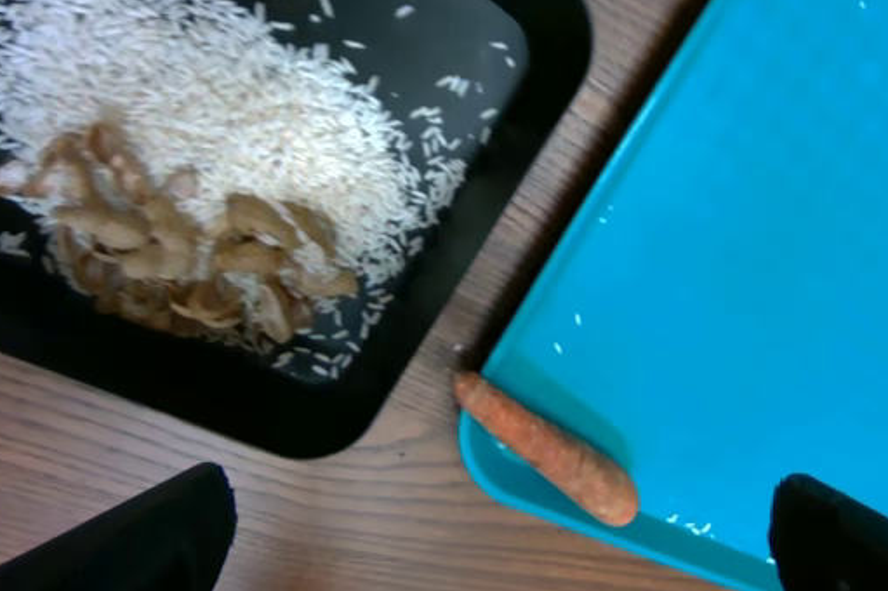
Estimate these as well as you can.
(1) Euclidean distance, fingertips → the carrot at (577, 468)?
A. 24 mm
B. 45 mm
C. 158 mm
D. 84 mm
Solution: C
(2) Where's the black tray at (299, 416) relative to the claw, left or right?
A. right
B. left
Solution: B
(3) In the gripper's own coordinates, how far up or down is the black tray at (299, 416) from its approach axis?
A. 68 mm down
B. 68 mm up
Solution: A
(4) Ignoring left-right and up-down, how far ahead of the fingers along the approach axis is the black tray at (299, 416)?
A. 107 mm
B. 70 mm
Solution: A
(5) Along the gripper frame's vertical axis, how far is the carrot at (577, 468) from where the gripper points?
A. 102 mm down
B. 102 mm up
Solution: A
